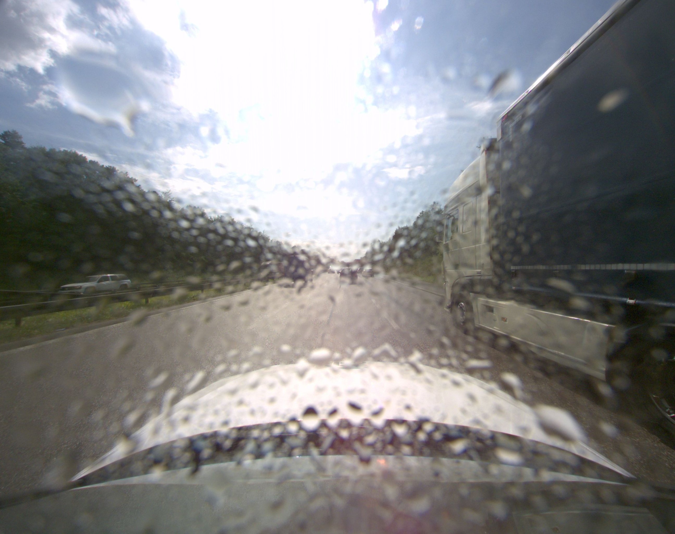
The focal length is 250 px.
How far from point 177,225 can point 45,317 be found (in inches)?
2091

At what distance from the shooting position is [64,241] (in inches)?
1231

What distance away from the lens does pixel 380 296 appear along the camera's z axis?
507 inches

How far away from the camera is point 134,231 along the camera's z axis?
40358 millimetres

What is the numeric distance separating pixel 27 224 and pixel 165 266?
67.3ft

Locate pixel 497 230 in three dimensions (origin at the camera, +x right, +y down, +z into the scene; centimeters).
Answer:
(269, -60, 439)

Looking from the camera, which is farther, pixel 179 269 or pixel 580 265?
pixel 179 269

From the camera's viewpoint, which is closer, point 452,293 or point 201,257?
point 452,293

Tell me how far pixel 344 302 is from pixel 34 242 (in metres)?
38.8

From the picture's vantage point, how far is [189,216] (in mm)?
64499

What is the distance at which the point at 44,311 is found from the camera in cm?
651

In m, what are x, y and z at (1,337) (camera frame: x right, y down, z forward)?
(-7.36, 1.53, 5.46)

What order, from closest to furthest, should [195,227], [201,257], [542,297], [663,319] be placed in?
[663,319] < [542,297] < [201,257] < [195,227]

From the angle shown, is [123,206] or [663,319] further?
[123,206]

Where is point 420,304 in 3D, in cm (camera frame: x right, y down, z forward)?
(321, 156, 1032)

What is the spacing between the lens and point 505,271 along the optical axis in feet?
13.8

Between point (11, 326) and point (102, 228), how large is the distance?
42770mm

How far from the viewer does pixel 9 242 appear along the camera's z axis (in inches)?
1040

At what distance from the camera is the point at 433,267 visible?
35.1 m

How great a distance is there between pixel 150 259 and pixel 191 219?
22.0 m

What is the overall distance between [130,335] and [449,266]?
790 cm

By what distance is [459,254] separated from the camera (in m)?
5.90

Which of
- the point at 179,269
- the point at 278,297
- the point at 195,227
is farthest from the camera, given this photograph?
the point at 195,227
